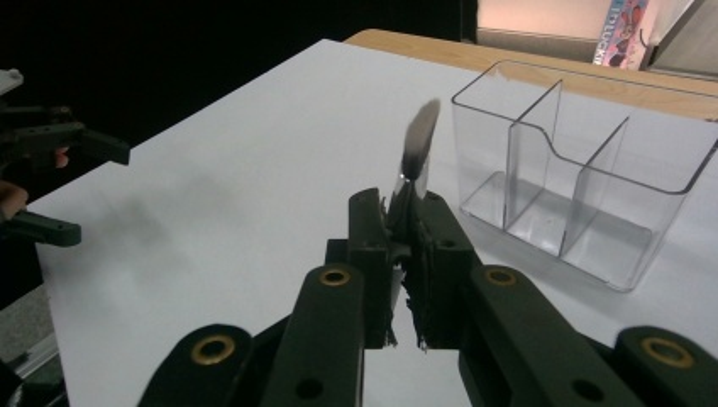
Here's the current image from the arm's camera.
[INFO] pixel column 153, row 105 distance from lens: 39.1 inches
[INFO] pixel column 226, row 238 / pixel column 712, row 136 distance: 13.8 inches
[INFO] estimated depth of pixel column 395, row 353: 9.1 inches
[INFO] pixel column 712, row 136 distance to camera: 7.6 inches
